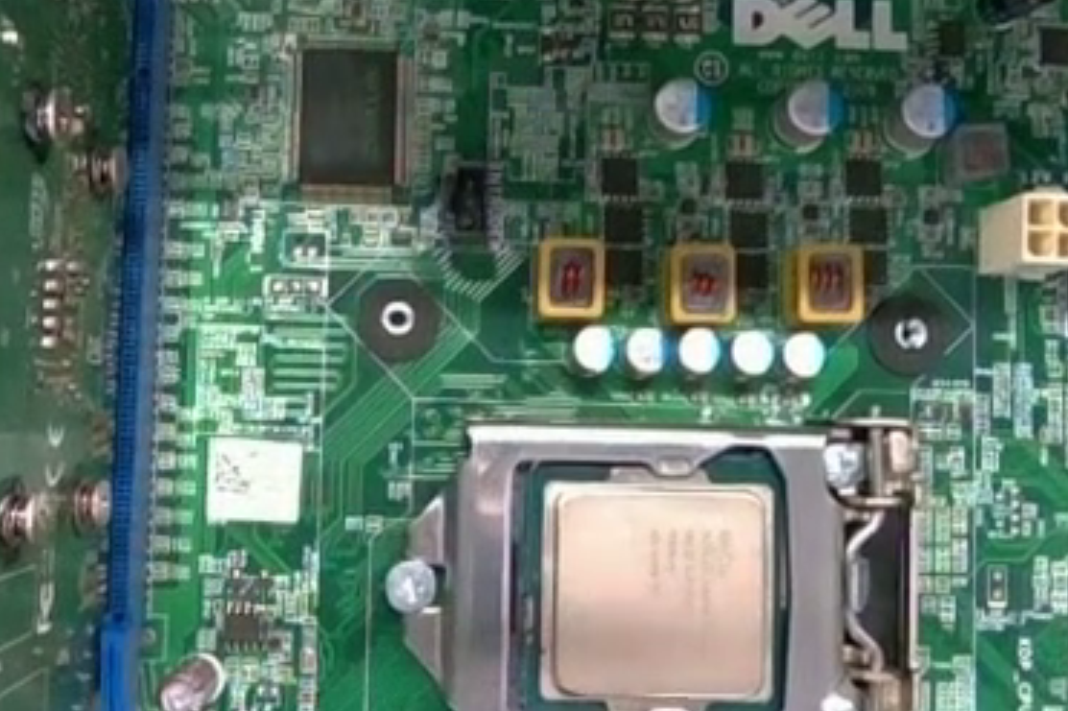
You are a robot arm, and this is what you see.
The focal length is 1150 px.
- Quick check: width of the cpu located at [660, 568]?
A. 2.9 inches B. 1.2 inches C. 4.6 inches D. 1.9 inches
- B
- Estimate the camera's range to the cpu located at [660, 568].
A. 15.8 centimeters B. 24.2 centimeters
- A
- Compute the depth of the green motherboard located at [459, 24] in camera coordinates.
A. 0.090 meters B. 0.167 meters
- B
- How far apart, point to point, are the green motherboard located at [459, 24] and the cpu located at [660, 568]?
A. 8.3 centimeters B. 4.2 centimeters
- A
